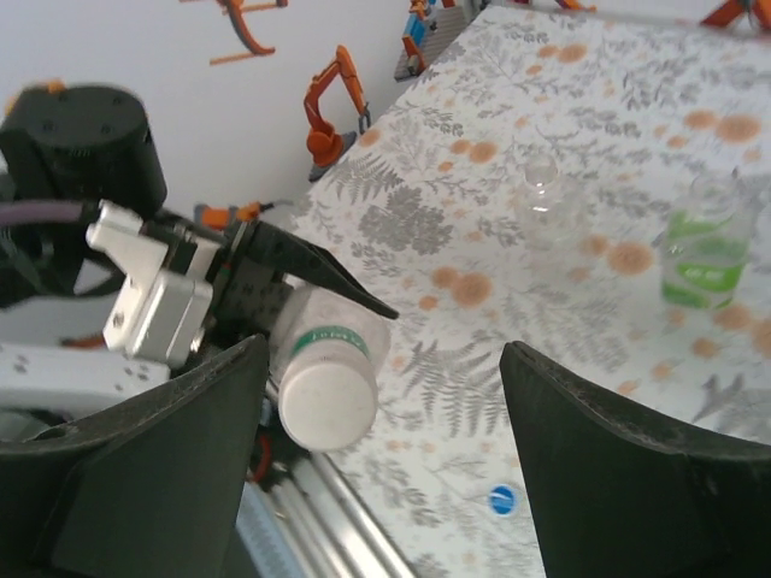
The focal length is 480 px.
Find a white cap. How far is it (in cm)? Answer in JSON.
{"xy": [328, 390], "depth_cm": 18.5}
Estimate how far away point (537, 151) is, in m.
0.626
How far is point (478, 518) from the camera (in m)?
0.440
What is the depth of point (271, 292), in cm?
31.0
